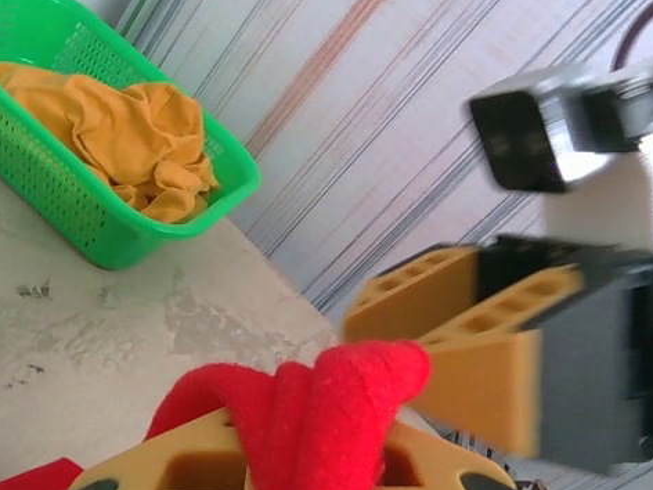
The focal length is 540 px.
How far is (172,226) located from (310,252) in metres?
0.34

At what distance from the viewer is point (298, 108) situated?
2.382ft

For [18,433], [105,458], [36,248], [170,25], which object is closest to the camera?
[18,433]

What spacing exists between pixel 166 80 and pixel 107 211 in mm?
258

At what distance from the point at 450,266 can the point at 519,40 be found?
51.0 cm

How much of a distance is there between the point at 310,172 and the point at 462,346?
607 millimetres

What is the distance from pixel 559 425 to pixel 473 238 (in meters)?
0.56

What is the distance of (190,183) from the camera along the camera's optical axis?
539 millimetres

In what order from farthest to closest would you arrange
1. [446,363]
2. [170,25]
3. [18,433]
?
[170,25] → [18,433] → [446,363]

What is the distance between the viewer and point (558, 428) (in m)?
0.16

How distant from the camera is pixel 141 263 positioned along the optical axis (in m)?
0.54

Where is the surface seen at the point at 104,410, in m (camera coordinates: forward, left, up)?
(0.405, 0.170, -0.126)

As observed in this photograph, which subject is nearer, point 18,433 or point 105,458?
point 18,433

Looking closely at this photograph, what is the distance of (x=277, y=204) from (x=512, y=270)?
575 mm

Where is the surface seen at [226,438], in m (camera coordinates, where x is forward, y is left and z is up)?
(0.075, 0.014, -0.026)

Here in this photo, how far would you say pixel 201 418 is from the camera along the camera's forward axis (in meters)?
0.08

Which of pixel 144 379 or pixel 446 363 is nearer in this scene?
pixel 446 363

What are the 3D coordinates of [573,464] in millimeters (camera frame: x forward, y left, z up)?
(161, -69, -62)

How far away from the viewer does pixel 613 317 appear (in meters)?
0.16

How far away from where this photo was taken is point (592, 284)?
0.16m

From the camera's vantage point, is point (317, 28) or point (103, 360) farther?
point (317, 28)

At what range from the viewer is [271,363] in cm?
57.9

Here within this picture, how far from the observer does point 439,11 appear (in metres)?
0.64
